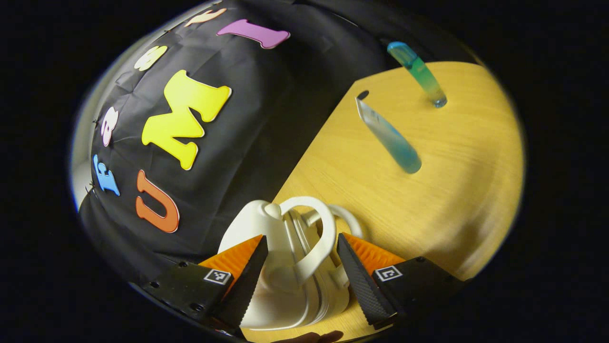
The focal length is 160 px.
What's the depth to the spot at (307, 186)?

About 39.7 cm.

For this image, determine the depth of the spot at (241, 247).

About 10.6 cm.

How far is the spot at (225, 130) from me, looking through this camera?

About 41.0 cm.

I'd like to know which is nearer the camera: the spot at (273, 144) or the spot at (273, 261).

The spot at (273, 261).

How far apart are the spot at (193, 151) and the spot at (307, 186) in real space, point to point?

About 39.5 cm.

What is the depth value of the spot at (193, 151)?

About 40.1 cm.

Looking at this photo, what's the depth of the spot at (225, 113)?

About 39.2 cm.

